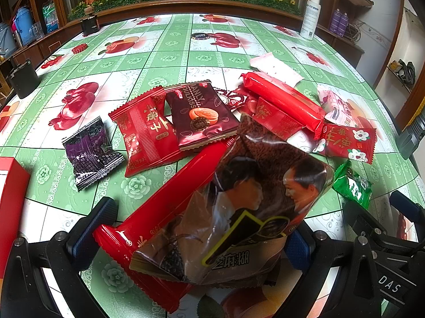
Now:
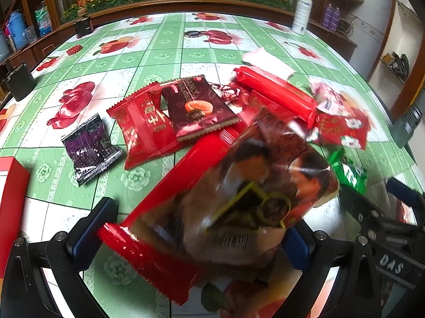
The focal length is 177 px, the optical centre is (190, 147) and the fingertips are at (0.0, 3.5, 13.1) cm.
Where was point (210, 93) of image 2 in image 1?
[216, 100]
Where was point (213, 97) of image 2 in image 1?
[218, 105]
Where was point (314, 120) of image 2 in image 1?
[322, 130]
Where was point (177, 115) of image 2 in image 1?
[181, 122]
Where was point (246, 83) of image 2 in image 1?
[253, 90]
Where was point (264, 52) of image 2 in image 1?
[272, 56]
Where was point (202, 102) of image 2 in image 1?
[207, 110]
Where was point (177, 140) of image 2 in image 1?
[180, 149]
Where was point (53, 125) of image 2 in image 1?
[54, 126]
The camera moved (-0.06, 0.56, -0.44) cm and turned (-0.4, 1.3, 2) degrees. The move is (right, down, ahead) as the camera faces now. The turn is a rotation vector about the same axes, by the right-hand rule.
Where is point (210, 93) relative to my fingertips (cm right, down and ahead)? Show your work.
In image 1: (216, 100)
Lens distortion: small
Without the rotation = (216, 100) rotated by (0.4, -1.3, -2) degrees = (210, 98)
Disparity in y = 98 - 93 = 5 px, too small to triangulate
Depth by eye ≈ 13.3 cm
Right of the camera ≈ 1.6 cm
Down from the camera ≈ -4.2 cm
From the fingertips = (right, down, depth) - fingertips = (1.6, -4.2, 13.3) - (0.0, 3.5, 13.1) = (1.6, -7.7, 0.2) cm
Between the fingers? no
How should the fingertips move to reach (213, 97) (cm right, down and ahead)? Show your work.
In image 1: (218, 105)
Lens distortion: small
Without the rotation = (218, 105) rotated by (0.4, -1.3, -2) degrees = (212, 103)
Disparity in y = 103 - 97 = 6 px, too small to triangulate
Depth by eye ≈ 13.0 cm
Right of the camera = (x - centre x) * depth / focal length = (213 - 190) * 13.0 / 177 = 1.7 cm
Down from the camera = (y - centre y) * depth / focal length = (97 - 147) * 13.0 / 177 = -3.7 cm
From the fingertips = (right, down, depth) - fingertips = (1.7, -3.7, 13.0) - (0.0, 3.5, 13.1) = (1.7, -7.2, -0.1) cm
Between the fingers? no
